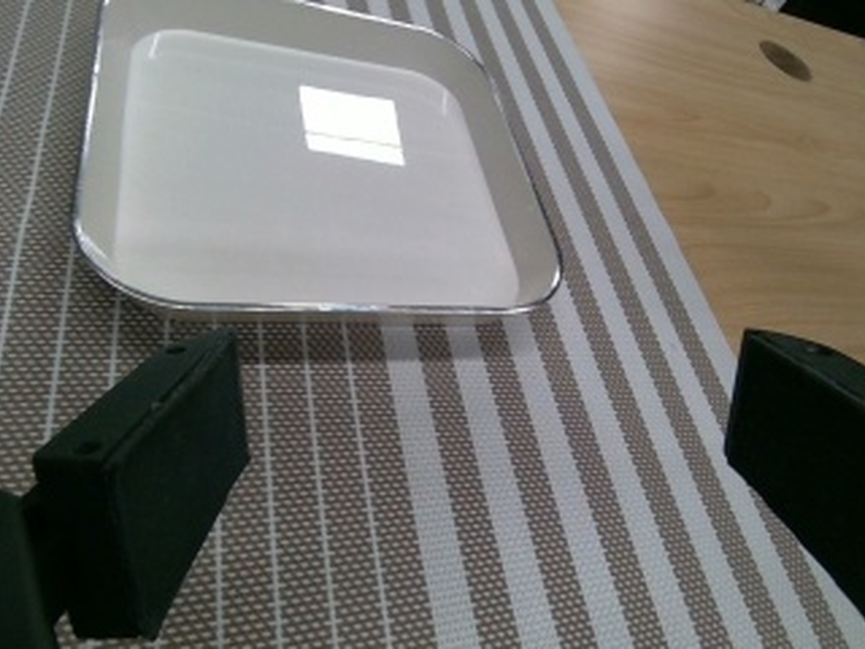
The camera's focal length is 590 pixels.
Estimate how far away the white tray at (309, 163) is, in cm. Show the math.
Real size ≈ 15.2 cm
Opposite edges: (82, 156), (520, 156)
Size in pixels = 520 - 82 = 438 px
Depth = focal length * real size / size in pixels = 590 * 15.2 / 438 = 20.5 cm
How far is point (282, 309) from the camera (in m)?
0.162
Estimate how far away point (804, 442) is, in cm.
7.7
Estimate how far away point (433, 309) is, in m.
0.179
